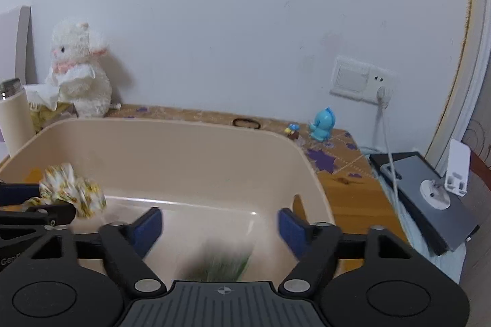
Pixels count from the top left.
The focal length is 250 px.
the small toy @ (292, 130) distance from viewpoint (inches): 20.6
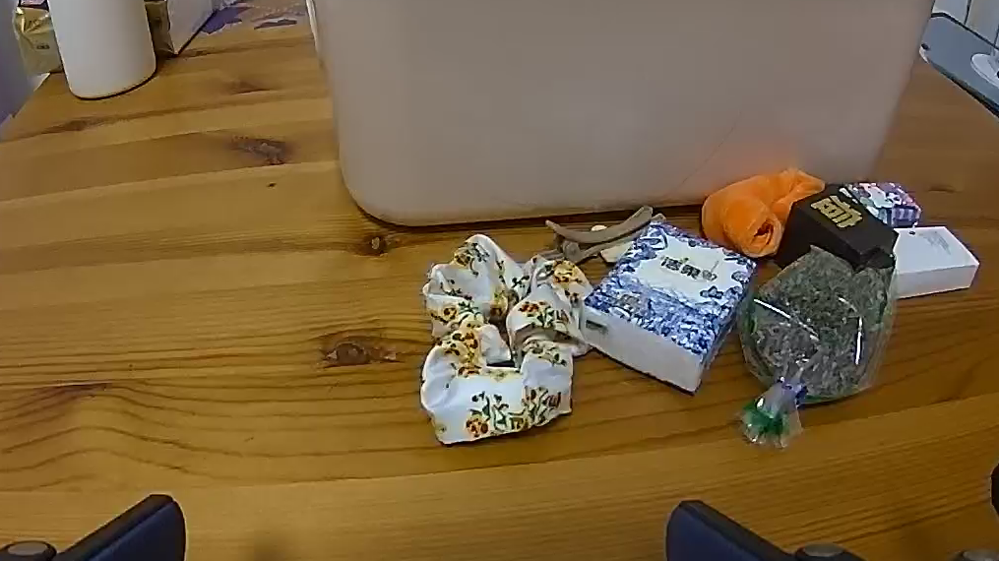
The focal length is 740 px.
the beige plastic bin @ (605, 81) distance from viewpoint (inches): 10.3
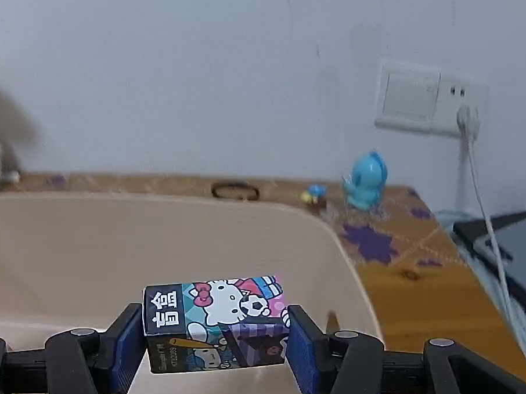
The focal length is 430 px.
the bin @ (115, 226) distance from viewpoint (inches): 11.0
